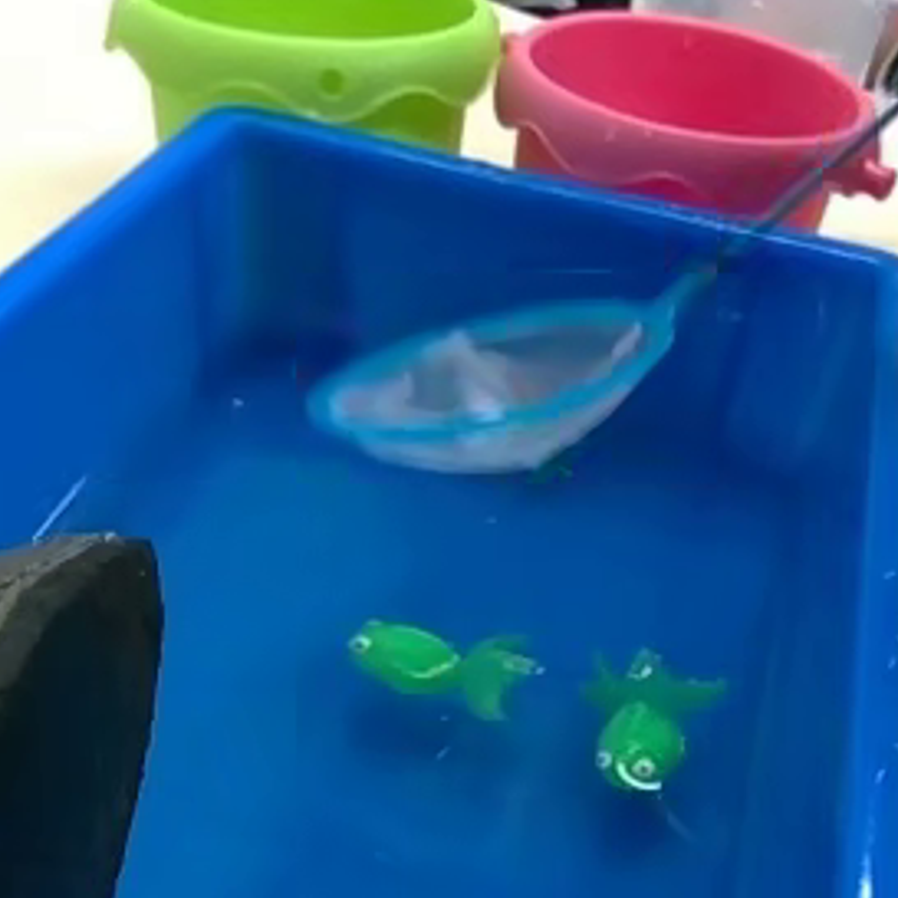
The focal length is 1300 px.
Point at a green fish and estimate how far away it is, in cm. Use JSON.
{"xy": [399, 656], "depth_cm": 26.7}
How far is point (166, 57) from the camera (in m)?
0.355
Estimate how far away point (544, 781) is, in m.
0.251
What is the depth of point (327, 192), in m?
0.347
